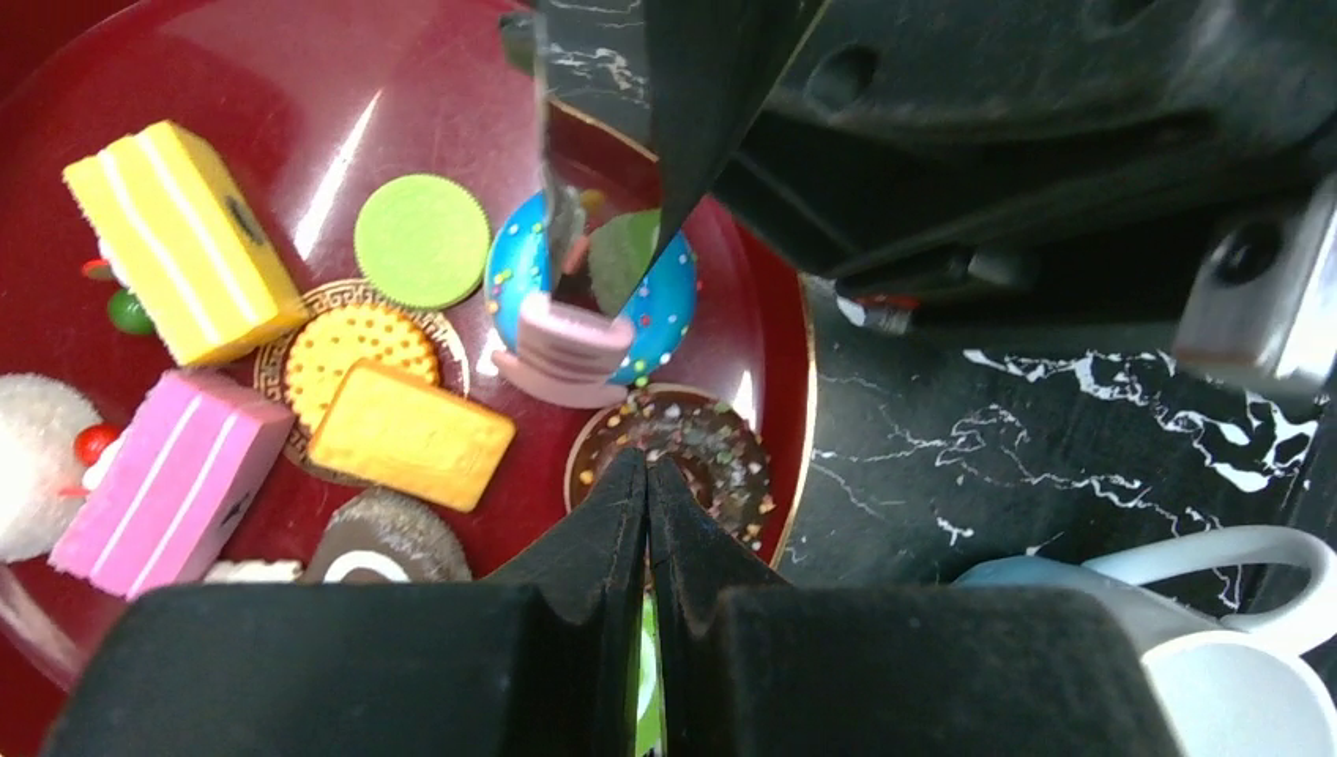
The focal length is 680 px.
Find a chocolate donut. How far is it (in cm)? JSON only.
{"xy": [670, 421], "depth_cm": 21.4}
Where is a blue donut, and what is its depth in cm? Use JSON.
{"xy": [661, 308], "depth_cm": 21.1}
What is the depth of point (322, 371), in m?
0.217
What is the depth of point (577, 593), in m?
0.075
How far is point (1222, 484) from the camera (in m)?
0.278
